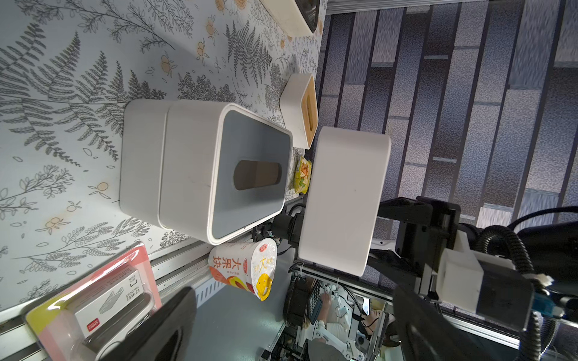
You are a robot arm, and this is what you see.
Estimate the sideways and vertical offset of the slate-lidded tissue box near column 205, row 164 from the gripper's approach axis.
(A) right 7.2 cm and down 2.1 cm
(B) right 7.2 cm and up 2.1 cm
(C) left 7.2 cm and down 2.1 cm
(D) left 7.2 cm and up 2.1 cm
(D)

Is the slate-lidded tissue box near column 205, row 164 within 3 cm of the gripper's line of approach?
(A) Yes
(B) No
(B)

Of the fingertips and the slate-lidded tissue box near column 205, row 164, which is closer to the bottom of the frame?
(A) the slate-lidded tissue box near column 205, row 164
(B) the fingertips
(B)

